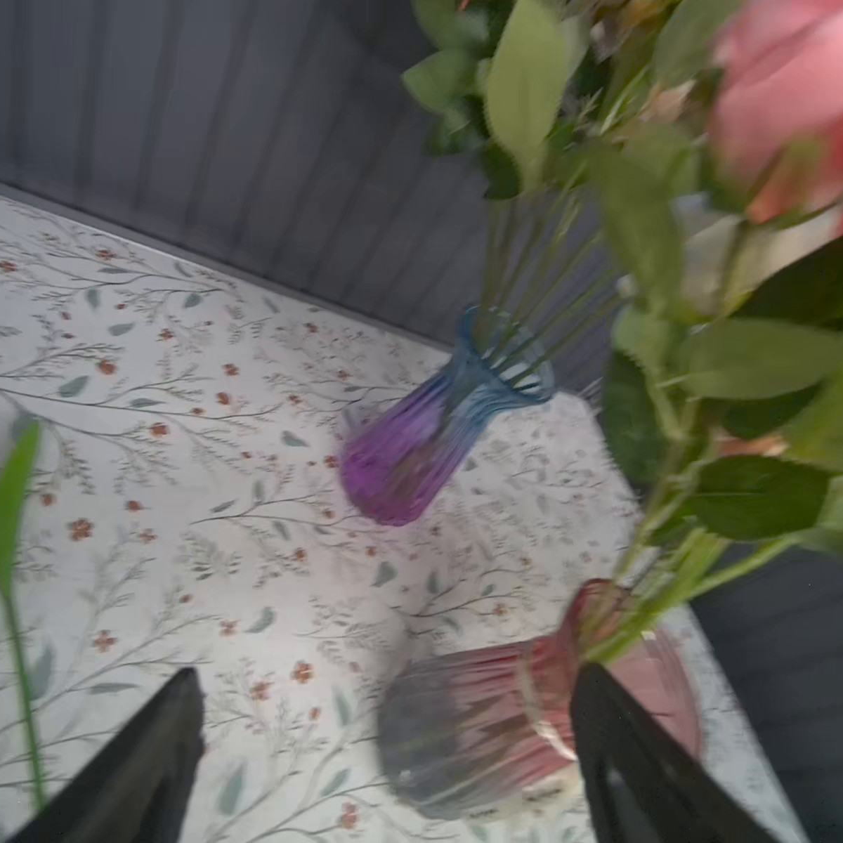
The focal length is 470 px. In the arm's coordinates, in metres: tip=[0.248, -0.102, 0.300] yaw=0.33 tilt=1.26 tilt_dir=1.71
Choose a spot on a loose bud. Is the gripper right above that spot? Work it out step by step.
Loose bud: at (1, 511)
Going straight down, the gripper lands at: (133, 825)
Gap right in the image ~ -0.135 m
Gap up in the image ~ 0.149 m
Image right, in the arm's axes = (cos(yaw), sin(yaw)) = (cos(0.33), sin(0.33)) = (0.946, 0.324)
Image up, in the arm's axes = (-sin(yaw), cos(yaw)) = (-0.324, 0.946)
Move = gap right * image right + gap up * image up = -0.135 * (0.946, 0.324) + 0.149 * (-0.324, 0.946) = (-0.176, 0.097) m
Goal = tip + move = (0.248, -0.102) + (-0.176, 0.097) = (0.072, -0.005) m
Length of the move = sqrt((-0.176)**2 + 0.097**2) = 0.201 m
Lined up (within 0.02 m)? 0.201 >= 0.02, so no
